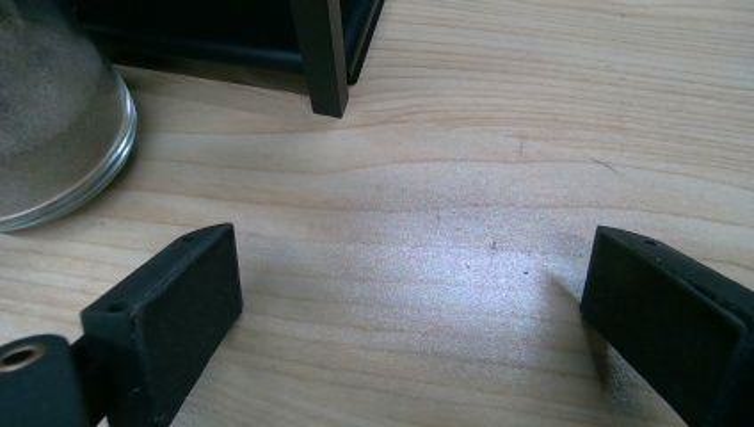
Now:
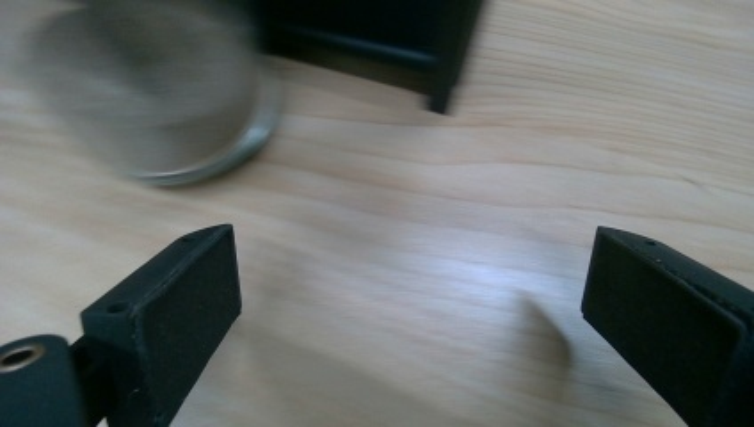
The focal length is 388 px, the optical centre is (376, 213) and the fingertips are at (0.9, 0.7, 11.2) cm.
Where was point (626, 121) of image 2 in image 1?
[532, 104]
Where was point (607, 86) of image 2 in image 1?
[511, 67]
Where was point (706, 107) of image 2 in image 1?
[615, 80]
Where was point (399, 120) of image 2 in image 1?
[283, 127]
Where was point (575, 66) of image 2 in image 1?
[477, 49]
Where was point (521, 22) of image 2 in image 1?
[419, 6]
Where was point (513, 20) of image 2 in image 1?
[410, 5]
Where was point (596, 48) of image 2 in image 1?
[500, 28]
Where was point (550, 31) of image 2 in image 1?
[450, 13]
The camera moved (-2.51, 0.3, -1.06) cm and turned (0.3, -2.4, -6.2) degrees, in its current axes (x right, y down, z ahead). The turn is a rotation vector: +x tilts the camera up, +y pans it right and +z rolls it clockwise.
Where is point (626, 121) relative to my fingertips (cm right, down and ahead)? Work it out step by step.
Match in image 1: (532, 104)
Lens distortion: small
With the camera's turn undone = (532, 104) rotated by (-0.3, 2.4, 6.2) degrees = (562, 123)
Parallax in x = 562 − 626 = -64 px
Pixels from centre = 562 − 376 = 186 px
Depth = (focal length × move right − pixels from centre × move ahead) / parallax = (388 × (-2.51) − 186 × (-1.06)) / (-64) = (-973.88 − (-197.16)) / (-64) = -776.72 / (-64) = 12.1 cm
Right of the camera = (x − centre x) × depth / focal length = (626 − 376) × 12.1 / 388 = 7.8 cm
Down from the camera = (y − centre y) × depth / focal length = (121 − 213) × 12.1 / 388 = -2.9 cm
From the fingertips = (right, down, depth) − fingertips = (7.8, -2.9, 12.1) − (0.9, 0.7, 11.2) = (6.9, -3.6, 0.9) cm
If I closed now, would that point be between the fingertips? no
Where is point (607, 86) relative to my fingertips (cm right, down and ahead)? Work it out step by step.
Match in image 1: (511, 67)
Lens distortion: small
With the camera's turn undone = (511, 67) rotated by (-0.3, 2.4, 6.2) degrees = (544, 83)
Parallax in x = 544 − 607 = -63 px
Pixels from centre = 544 − 376 = 168 px
Depth = (focal length × move right − pixels from centre × move ahead) / parallax = (388 × (-2.51) − 168 × (-1.06)) / (-63) = (-973.88 − (-178.08)) / (-63) = -795.8 / (-63) = 12.6 cm
Right of the camera = (x − centre x) × depth / focal length = (607 − 376) × 12.6 / 388 = 7.5 cm
Down from the camera = (y − centre y) × depth / focal length = (86 − 213) × 12.6 / 388 = -4.1 cm
From the fingertips = (right, down, depth) − fingertips = (7.5, -4.1, 12.6) − (0.9, 0.7, 11.2) = (6.6, -4.8, 1.4) cm
If I closed now, would that point be between the fingertips? no
